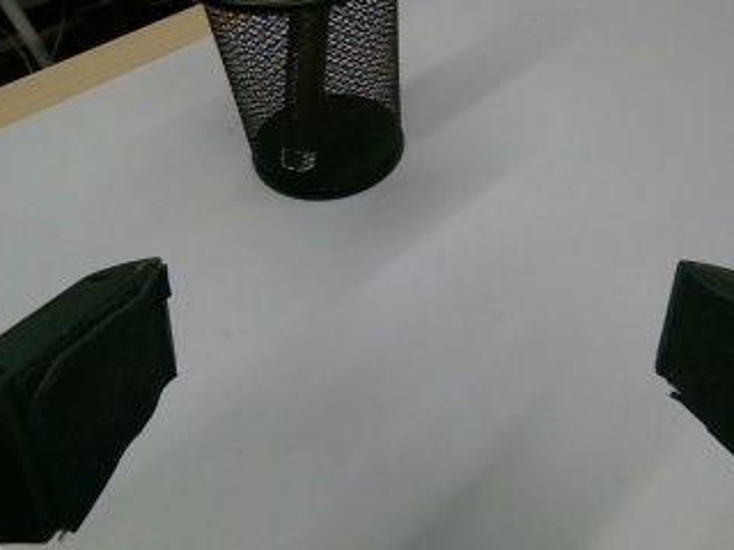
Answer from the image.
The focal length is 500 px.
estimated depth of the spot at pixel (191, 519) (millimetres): 166
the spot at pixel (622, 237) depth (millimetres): 221
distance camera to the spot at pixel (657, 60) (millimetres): 300
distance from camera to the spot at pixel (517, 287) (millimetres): 210
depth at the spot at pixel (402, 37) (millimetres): 337
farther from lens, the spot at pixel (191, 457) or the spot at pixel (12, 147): spot at pixel (12, 147)
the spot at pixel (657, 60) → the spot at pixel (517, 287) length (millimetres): 201
